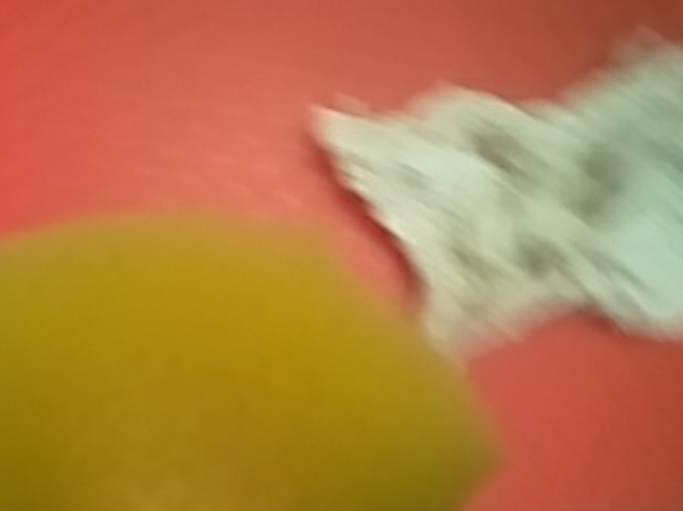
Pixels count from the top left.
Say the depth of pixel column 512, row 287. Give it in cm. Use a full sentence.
The camera sees pixel column 512, row 287 at a depth of 16.2 cm.

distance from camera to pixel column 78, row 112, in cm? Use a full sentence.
The range from the camera to pixel column 78, row 112 is 17.5 cm.

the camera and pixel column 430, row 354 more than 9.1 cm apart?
yes

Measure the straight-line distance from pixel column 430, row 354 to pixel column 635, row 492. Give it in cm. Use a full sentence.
distance from pixel column 430, row 354 to pixel column 635, row 492 is roughly 6.3 cm

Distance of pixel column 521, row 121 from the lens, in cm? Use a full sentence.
The range from the camera to pixel column 521, row 121 is 16.6 cm.

